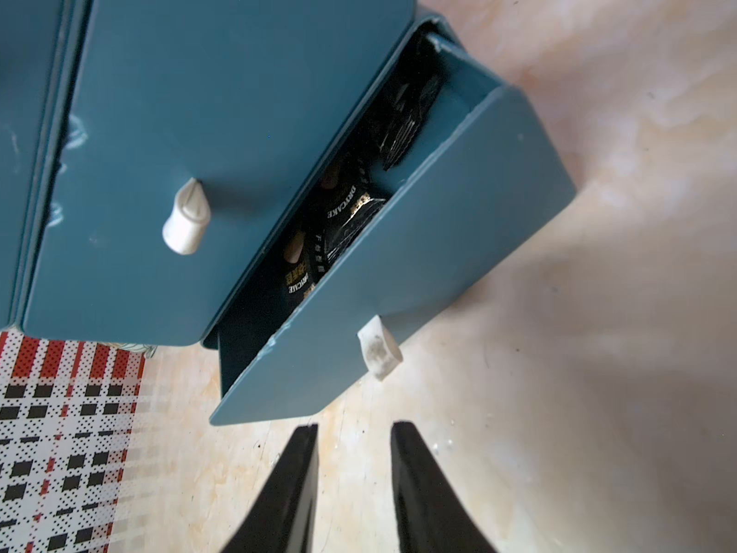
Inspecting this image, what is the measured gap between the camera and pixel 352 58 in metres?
0.09

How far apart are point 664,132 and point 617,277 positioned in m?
0.05

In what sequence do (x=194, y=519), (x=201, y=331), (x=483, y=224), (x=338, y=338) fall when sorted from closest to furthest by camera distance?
(x=483, y=224) < (x=338, y=338) < (x=201, y=331) < (x=194, y=519)

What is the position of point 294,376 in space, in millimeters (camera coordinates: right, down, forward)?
(-35, 43, 143)

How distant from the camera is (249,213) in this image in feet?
0.39

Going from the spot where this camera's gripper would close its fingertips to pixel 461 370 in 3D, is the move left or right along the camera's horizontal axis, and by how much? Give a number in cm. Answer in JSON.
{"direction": "right", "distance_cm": 4.8}

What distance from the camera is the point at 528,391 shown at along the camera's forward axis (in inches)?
5.04

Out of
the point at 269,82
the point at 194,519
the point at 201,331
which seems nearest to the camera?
the point at 269,82

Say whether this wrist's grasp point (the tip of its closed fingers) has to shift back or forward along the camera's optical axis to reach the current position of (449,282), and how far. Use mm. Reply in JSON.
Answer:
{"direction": "forward", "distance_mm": 40}

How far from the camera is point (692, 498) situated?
0.10 meters

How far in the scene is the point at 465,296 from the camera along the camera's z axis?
0.503 feet

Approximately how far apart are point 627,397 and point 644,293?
33 millimetres

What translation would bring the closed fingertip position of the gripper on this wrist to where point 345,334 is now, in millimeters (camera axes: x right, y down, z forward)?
(-4, -27, 35)

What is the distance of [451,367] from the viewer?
0.15 meters

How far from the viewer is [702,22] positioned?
4.50 inches

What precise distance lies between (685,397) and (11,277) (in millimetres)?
224

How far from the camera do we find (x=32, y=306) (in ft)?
0.37

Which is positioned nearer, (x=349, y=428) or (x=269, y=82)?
(x=269, y=82)

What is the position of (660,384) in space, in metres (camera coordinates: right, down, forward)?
(0.092, 0.032, 0.104)

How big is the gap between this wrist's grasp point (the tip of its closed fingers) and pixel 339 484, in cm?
11.1

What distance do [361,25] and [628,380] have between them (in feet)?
0.44

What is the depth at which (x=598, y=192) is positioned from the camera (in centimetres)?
12.5

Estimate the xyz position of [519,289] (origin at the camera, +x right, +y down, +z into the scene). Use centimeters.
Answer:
(6.5, 0.5, 13.8)

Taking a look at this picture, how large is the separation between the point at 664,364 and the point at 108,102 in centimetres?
18.0

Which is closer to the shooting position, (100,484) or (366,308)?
(366,308)

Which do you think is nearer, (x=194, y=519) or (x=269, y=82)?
(x=269, y=82)

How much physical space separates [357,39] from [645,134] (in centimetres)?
10.9
